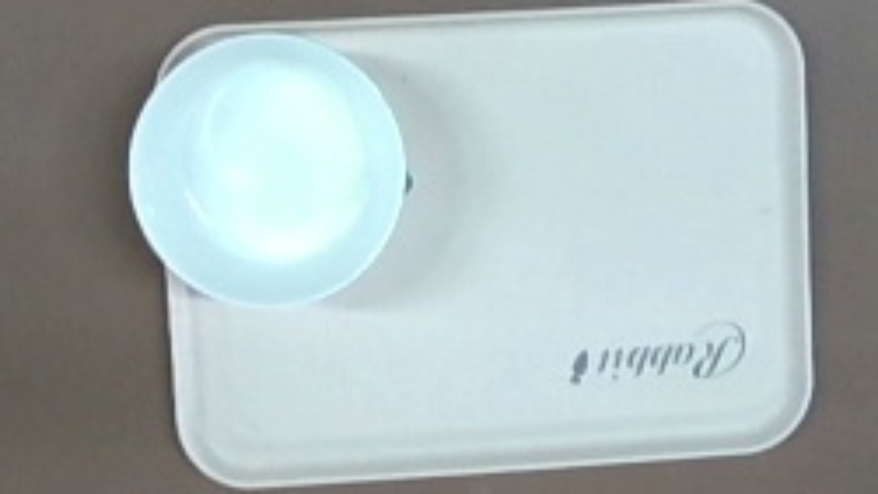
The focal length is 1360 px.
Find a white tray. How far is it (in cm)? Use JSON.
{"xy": [585, 296], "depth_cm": 65.2}
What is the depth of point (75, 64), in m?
0.63
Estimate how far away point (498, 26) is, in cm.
64.0
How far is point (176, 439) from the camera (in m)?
0.65
